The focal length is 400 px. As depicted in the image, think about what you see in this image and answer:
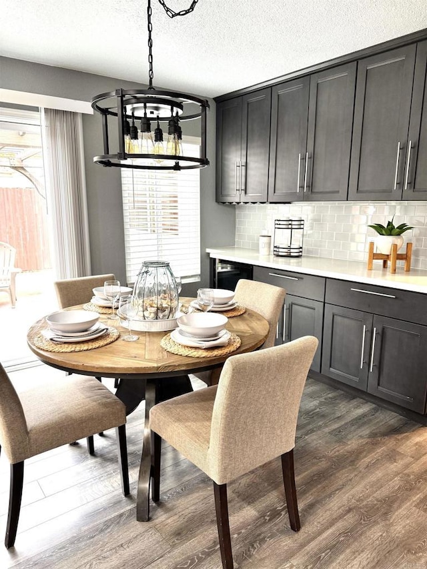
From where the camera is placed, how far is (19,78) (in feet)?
10.2

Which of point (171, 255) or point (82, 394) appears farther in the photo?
point (171, 255)

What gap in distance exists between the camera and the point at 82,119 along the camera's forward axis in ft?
11.2

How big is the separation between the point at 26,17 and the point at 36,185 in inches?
60.0

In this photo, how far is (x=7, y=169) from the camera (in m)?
3.48

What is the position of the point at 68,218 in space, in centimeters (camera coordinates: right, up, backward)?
(-125, 57, -345)

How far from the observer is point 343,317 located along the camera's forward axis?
304cm

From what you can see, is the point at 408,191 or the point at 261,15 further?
the point at 408,191

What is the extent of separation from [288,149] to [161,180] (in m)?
1.29

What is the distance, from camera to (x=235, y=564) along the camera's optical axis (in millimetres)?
1606

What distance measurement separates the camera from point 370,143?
3.00 meters

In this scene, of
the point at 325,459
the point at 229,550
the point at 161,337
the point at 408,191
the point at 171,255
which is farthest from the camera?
the point at 171,255

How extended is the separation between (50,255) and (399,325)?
2.95 meters

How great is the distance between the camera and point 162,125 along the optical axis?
361 centimetres

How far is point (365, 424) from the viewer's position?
8.81 feet

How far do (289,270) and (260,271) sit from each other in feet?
1.22

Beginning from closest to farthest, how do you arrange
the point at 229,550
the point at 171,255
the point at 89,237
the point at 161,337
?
1. the point at 229,550
2. the point at 161,337
3. the point at 89,237
4. the point at 171,255

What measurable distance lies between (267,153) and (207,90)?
91cm

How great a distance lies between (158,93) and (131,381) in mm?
1505

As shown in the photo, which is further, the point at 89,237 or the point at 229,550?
the point at 89,237

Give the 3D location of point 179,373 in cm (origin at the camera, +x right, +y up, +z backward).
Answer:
(-14, -36, -161)

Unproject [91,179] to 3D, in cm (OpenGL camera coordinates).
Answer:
(-110, 94, -358)

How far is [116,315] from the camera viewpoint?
2.23 meters
